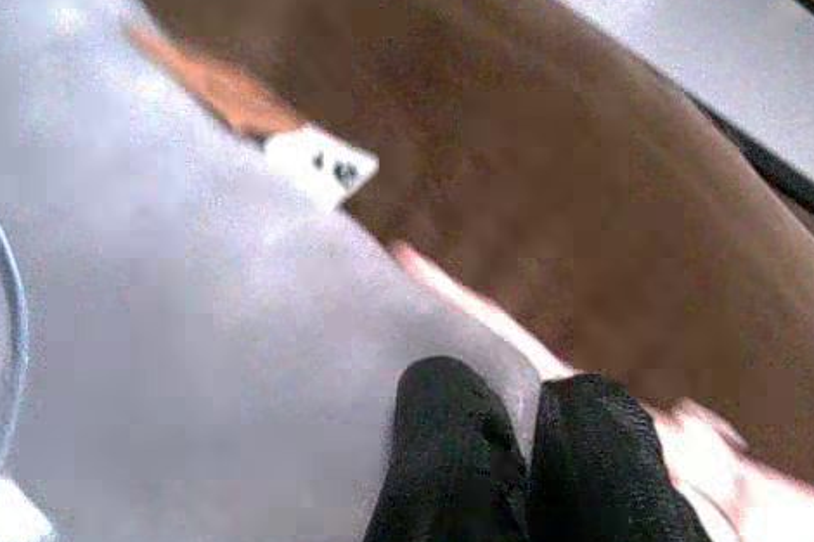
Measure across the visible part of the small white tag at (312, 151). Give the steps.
True size ≈ 5.0 cm
Edges: (289, 132), (356, 189)
Apparent size = √((356 - 289)² + (189 - 132)²) = 88 px
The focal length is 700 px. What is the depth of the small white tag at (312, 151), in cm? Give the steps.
Distance = focal length × true size / apparent size = 700 × 5.0 / 88 = 39.8 cm
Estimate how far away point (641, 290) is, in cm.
43.0
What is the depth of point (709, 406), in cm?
42.1
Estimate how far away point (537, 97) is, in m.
0.432
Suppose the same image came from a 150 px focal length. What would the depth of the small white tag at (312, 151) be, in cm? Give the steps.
Distance = focal length × true size / apparent size = 150 × 5.0 / 88 = 8.5 cm
